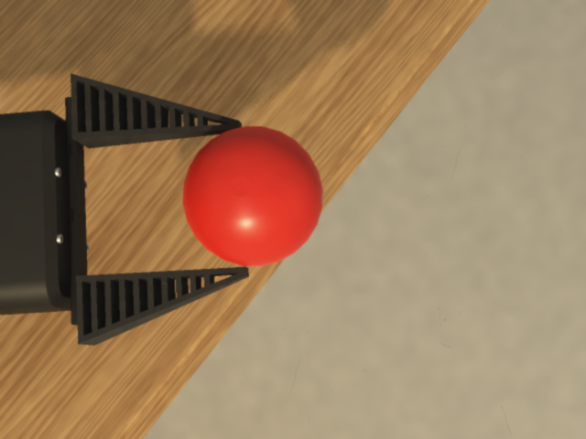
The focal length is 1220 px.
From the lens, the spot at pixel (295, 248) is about 61 centimeters away.
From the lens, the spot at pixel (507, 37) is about 175 centimeters away.
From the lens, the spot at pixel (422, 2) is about 85 centimeters away.
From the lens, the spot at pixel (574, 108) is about 168 centimeters away.
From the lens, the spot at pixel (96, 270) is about 77 centimeters away.
